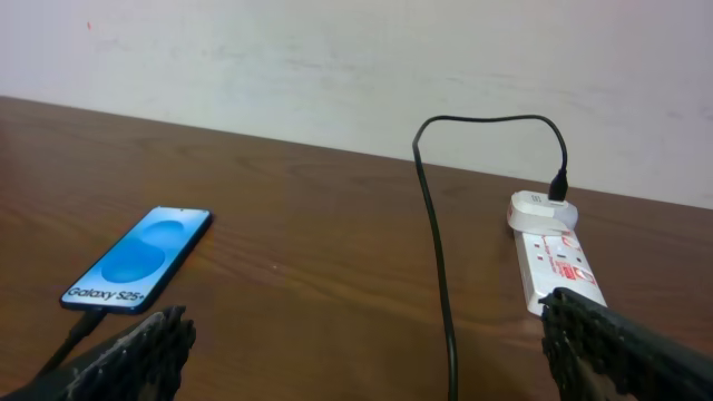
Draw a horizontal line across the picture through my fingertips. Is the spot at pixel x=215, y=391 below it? yes
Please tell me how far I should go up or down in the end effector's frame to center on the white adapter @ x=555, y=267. down by 136mm
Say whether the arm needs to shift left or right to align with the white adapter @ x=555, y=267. right
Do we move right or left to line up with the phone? left
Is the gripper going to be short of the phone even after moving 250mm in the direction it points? no
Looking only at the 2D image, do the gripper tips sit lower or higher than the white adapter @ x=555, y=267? lower
